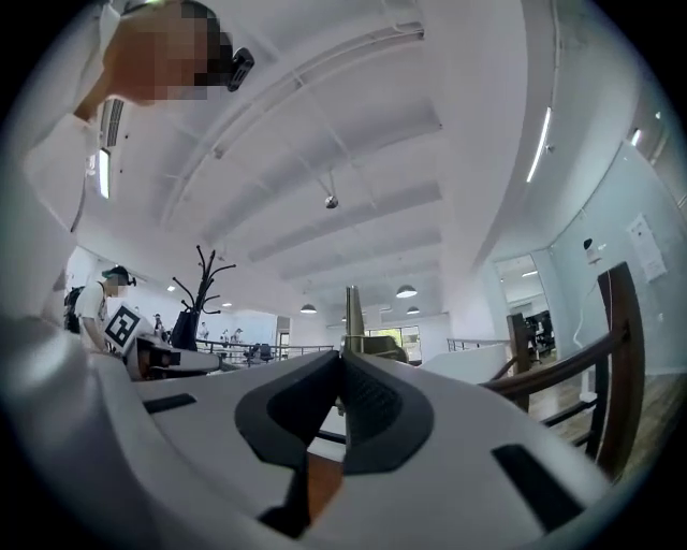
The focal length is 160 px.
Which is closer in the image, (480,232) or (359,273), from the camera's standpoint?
(480,232)

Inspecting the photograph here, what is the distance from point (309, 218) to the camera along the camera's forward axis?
354.3cm

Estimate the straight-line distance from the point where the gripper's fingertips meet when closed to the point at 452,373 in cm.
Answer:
227.6

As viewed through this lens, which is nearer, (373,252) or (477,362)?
(477,362)

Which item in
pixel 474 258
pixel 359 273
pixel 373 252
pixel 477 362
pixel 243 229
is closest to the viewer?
pixel 477 362

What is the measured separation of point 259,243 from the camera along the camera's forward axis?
4247 millimetres

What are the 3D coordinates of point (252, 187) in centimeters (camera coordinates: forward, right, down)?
(260.3, -165.2, -158.5)

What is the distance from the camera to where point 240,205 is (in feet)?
9.71

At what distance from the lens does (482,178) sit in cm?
122.0

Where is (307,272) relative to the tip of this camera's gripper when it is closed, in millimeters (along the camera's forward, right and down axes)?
(5476, -1189, -72)

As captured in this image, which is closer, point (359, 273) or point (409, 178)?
point (409, 178)

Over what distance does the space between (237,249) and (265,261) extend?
0.95 meters

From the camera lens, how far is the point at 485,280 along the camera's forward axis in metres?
2.46

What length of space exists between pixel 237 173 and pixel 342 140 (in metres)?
1.85

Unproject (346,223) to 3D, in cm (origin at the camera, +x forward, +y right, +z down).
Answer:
(369.1, 9.8, -113.7)

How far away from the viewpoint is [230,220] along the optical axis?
3279 millimetres

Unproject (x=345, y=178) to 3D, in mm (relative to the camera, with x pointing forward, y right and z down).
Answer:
(2644, 56, -1660)

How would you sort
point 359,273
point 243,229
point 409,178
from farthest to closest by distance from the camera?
point 359,273, point 243,229, point 409,178

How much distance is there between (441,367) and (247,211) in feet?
14.29

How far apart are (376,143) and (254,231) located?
3.36 meters

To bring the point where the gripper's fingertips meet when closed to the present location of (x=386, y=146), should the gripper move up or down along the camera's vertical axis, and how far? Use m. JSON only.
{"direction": "up", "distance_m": 1.930}

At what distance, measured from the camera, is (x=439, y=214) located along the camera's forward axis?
325.5cm

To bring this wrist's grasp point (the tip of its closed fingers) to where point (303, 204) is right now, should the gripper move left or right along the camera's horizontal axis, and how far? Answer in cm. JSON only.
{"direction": "left", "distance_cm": 78.9}

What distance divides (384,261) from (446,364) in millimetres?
3602

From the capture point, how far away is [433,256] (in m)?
4.55

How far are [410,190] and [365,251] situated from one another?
2147 millimetres

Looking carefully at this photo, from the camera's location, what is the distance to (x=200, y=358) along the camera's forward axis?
0.17m
